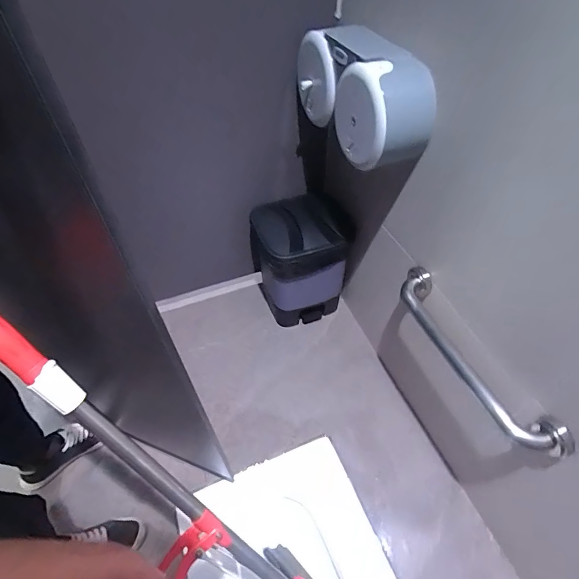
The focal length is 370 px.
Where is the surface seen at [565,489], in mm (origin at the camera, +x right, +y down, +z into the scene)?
(581, 420, 784)

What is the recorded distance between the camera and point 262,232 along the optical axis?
1059mm

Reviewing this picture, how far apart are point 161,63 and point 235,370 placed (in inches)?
36.05

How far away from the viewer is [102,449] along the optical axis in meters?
0.984

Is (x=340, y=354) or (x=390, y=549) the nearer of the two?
(x=390, y=549)

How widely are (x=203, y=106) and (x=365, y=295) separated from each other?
2.446ft

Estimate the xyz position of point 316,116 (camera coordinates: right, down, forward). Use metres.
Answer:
(0.064, -0.415, 0.893)

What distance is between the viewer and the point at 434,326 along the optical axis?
750mm

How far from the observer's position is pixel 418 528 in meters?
0.878

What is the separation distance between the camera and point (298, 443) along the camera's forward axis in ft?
3.242

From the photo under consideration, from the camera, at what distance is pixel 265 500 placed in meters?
0.975

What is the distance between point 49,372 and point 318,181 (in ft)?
2.960

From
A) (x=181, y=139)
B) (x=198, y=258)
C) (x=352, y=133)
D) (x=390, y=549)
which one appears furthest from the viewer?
(x=198, y=258)

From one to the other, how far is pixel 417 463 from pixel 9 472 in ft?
3.199

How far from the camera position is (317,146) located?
976 mm

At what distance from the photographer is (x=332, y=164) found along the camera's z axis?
1.023m

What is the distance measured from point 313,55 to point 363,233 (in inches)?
21.26

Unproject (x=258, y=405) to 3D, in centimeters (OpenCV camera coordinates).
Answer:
(-8.9, 33.1, 106.1)

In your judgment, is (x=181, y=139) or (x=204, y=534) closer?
(x=204, y=534)

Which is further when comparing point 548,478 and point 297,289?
point 297,289

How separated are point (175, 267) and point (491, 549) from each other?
134.2cm

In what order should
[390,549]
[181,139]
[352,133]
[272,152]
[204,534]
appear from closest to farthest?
[204,534] → [352,133] → [390,549] → [272,152] → [181,139]

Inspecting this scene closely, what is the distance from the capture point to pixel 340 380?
3.653 ft
